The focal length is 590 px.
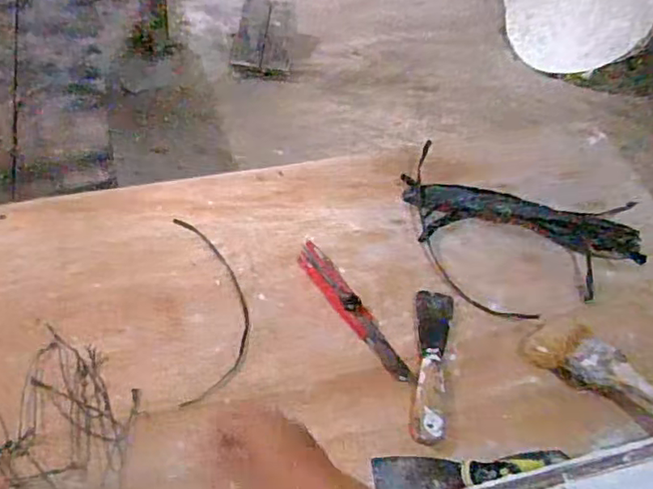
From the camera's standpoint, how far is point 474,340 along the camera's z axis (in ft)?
2.246

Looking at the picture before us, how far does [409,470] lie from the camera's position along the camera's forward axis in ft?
1.942

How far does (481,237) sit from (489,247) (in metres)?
0.017

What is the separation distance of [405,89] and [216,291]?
57.34 inches

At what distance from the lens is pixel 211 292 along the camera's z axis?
0.664 m

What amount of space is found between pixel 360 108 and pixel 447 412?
1.421m

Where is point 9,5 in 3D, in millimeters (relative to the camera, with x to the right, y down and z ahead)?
(-737, -558, 1268)

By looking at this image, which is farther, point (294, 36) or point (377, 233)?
point (294, 36)

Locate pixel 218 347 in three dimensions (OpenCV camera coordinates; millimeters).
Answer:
(-119, 112, 629)

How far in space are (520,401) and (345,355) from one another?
18.8 centimetres

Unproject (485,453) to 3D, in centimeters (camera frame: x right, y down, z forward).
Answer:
(15.4, 20.7, 61.4)

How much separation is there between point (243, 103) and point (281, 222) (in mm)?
1191

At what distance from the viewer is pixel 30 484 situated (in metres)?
0.522

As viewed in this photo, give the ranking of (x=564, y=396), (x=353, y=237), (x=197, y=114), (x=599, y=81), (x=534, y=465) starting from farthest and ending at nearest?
(x=599, y=81)
(x=197, y=114)
(x=353, y=237)
(x=564, y=396)
(x=534, y=465)

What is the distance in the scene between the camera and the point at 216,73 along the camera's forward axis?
1941 millimetres

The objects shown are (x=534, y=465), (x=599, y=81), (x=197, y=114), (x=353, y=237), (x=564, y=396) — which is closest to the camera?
(x=534, y=465)

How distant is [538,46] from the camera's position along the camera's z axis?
2.274 m

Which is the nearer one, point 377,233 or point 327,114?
point 377,233

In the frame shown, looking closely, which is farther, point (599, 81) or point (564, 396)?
point (599, 81)

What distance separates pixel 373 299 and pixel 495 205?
0.213 m

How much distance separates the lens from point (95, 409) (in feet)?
1.890

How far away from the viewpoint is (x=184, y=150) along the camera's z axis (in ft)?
5.954

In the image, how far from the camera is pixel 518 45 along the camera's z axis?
92.49 inches
